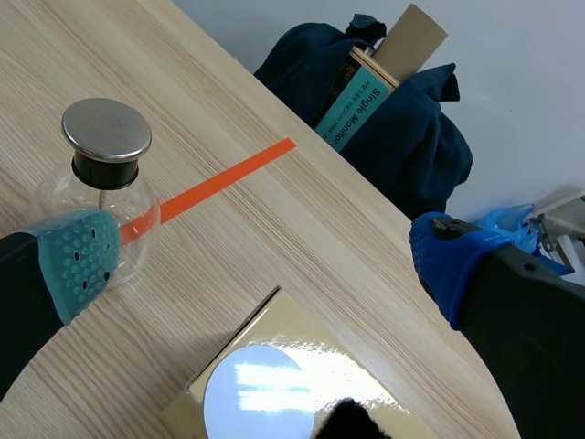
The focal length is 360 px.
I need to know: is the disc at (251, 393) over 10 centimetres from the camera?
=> yep
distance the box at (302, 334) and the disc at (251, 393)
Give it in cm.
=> 5.4
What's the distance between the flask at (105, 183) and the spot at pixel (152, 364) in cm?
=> 15.8
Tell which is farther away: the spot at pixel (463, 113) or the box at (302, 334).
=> spot at pixel (463, 113)
